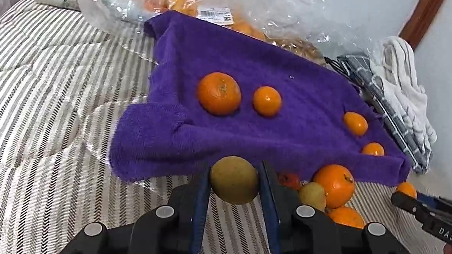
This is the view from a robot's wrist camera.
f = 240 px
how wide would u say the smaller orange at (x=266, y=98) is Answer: Roughly 31 mm.
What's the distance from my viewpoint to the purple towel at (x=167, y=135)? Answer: Roughly 138 mm.
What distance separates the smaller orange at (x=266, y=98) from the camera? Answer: Roughly 244 mm.
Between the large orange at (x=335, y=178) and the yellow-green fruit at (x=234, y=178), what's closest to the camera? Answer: The yellow-green fruit.
